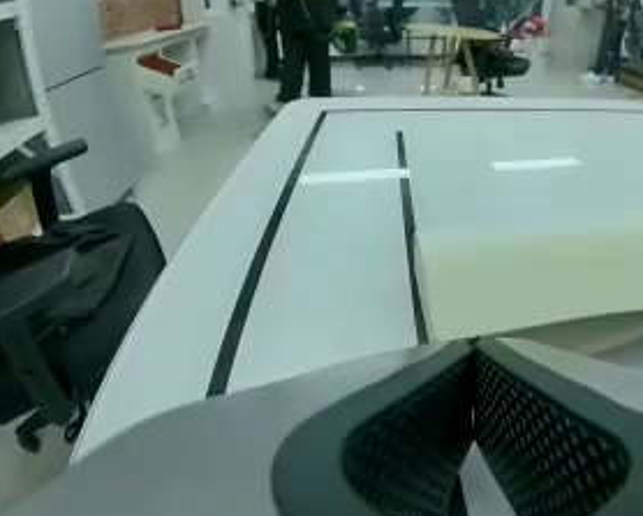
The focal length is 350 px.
**So how far away from us is pixel 623,160 in this picture? [metres]**
0.205 m.

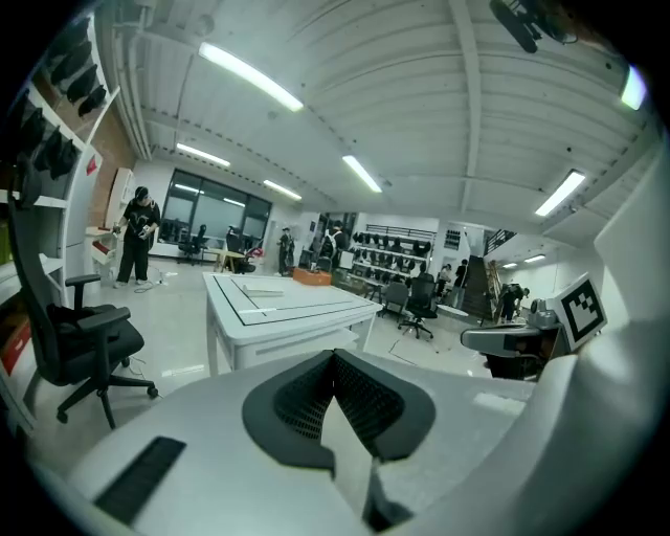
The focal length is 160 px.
**So how far away from us is pixel 382,247 in this picture? [metres]**
3.740 m.

